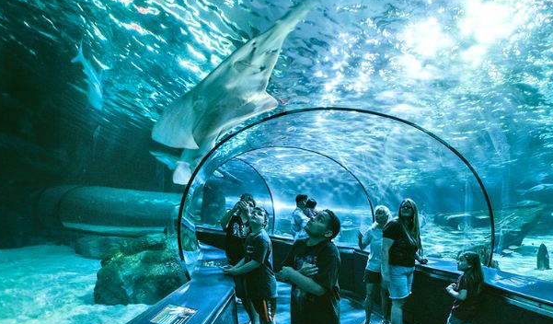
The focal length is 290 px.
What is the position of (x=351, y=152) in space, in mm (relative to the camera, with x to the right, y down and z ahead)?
(3609, -488, 13025)

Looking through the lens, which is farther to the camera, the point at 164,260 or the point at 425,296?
the point at 164,260

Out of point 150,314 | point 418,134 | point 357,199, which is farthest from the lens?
point 357,199

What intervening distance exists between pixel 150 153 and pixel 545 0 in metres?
8.85

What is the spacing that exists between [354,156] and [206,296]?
11.1 meters

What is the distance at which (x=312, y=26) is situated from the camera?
4354 millimetres

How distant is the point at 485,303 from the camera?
3.93 metres

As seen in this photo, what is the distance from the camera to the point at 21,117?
30.7ft

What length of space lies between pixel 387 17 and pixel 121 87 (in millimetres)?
5358

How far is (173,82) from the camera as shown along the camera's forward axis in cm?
579

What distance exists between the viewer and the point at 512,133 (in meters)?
13.8

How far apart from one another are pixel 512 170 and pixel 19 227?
3275 cm

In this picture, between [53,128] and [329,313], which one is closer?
[329,313]

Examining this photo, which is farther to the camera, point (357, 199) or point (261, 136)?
point (357, 199)

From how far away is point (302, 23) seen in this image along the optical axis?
4292 mm

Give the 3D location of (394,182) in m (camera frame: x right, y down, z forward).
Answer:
(8.71, 1.45, 20.10)

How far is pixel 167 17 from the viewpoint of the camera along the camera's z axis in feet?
14.4

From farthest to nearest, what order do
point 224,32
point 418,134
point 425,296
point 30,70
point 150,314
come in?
point 418,134, point 30,70, point 425,296, point 224,32, point 150,314

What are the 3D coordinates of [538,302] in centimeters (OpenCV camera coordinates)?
(309, 165, 308)

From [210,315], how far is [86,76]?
18.8ft

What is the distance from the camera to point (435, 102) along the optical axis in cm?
765

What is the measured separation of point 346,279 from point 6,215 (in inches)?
480

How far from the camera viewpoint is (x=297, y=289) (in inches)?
117
